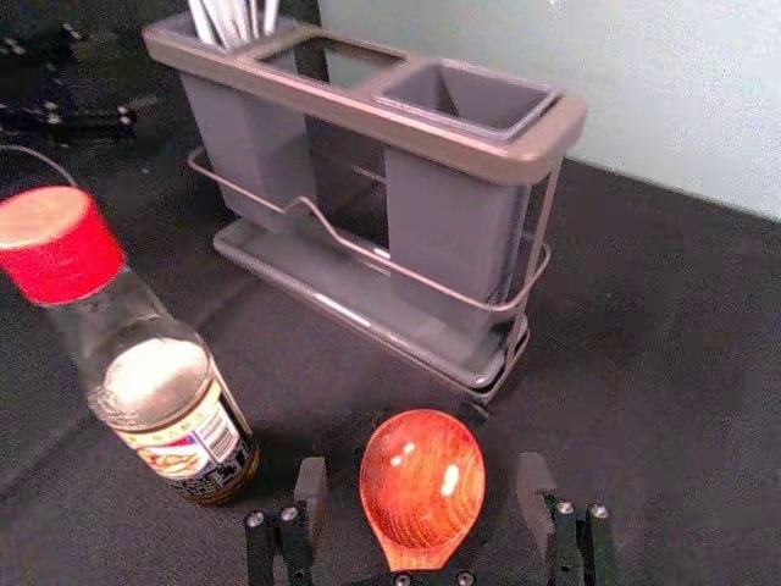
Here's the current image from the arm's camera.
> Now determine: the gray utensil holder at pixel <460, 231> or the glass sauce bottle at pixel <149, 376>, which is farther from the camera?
The gray utensil holder
